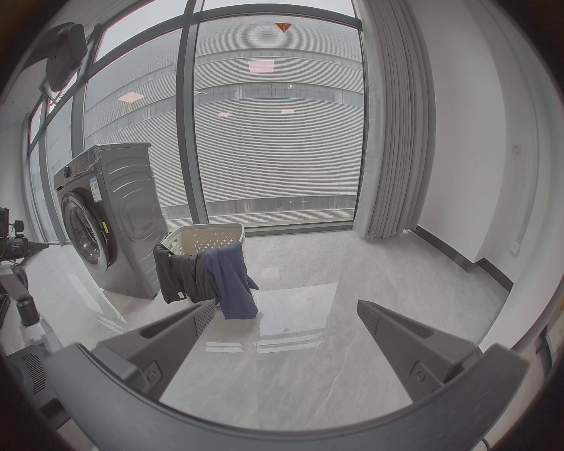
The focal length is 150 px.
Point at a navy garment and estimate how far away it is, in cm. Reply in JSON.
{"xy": [224, 262], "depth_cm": 52.9}
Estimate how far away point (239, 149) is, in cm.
110.9
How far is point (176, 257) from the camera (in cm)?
52.4
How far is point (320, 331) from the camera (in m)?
0.57
